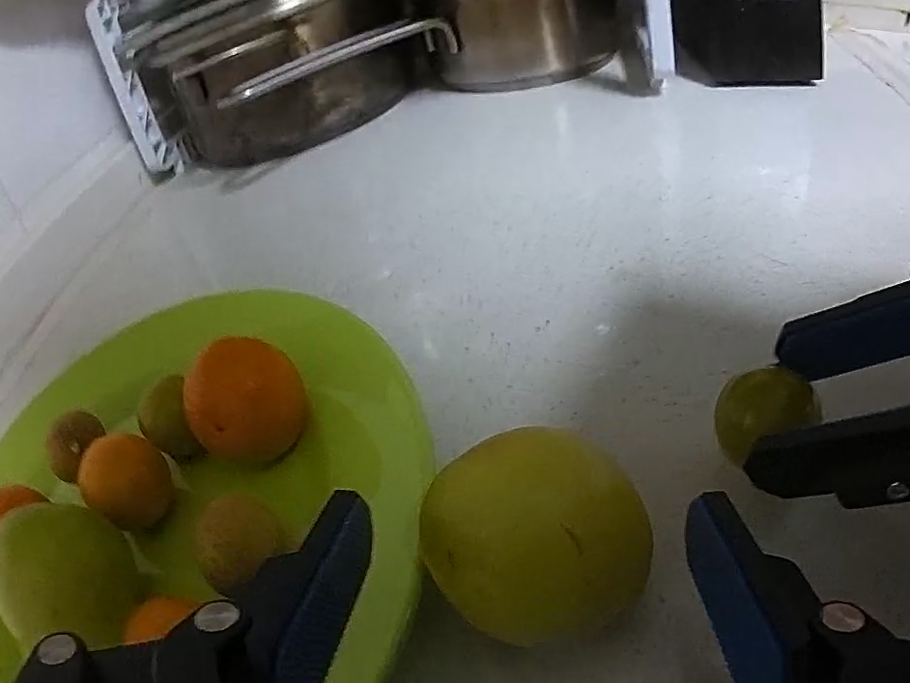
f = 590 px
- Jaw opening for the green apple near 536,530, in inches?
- 1.8 in
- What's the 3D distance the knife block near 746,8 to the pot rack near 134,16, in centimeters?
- 44.7 cm
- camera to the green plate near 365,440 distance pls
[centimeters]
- 16.8 cm
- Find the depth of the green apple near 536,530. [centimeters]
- 10.8 cm
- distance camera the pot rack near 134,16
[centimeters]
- 32.9 cm
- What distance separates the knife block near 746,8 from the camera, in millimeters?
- 320 mm
